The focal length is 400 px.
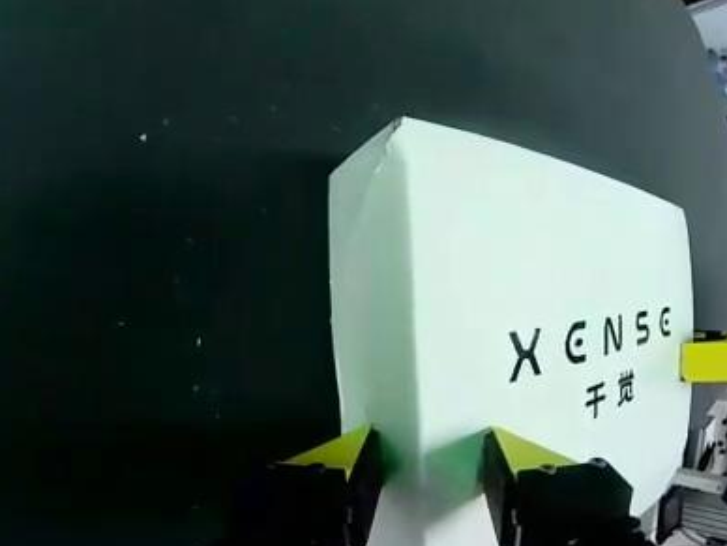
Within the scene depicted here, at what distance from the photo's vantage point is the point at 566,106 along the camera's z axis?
0.188 m

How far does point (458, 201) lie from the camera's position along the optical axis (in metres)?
0.106

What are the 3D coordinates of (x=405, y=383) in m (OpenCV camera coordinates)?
(0.011, 0.029, 0.101)

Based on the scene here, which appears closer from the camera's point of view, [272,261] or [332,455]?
[332,455]

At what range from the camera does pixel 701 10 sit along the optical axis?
6.524ft

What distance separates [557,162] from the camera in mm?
129

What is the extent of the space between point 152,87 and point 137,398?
0.308 feet

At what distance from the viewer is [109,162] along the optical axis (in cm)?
9.9

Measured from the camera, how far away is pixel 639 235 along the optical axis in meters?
0.156

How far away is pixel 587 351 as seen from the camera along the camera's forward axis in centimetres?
13.1

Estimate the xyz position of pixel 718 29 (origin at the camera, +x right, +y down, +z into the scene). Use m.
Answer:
(3.248, -2.498, 2.087)

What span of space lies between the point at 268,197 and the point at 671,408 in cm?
24.3

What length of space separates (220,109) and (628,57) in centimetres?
31.7

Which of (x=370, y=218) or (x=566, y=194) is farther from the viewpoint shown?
(x=566, y=194)

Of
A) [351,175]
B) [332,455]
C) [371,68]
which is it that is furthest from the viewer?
[371,68]

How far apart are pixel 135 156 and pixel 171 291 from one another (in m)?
0.042

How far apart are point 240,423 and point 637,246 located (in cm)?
18.2

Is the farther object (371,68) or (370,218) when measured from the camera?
(371,68)

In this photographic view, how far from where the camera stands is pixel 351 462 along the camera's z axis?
0.291 feet

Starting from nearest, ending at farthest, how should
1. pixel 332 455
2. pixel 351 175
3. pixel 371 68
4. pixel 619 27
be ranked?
pixel 332 455, pixel 351 175, pixel 371 68, pixel 619 27

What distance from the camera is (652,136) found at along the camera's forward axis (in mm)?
239

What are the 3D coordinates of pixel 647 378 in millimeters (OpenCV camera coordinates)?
(141, 53, 157)

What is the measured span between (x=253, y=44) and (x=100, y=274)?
90 mm
